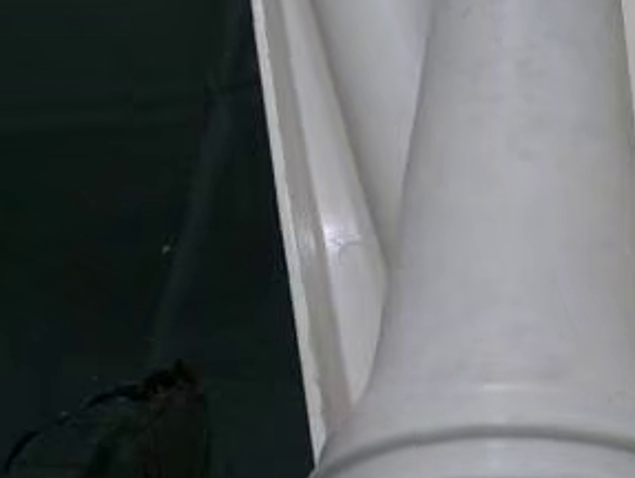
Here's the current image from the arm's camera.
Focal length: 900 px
1. Can you tell how far the surface at (552,200) is from the camera?
94 millimetres
2. In this picture, how far from the camera is the surface at (408,321)?
91 millimetres
3. Estimate depth: the surface at (430,63).
114 millimetres
4. what depth is the surface at (565,169) at
97 millimetres
5. How far does the camera sit from the surface at (527,237)?
91 millimetres
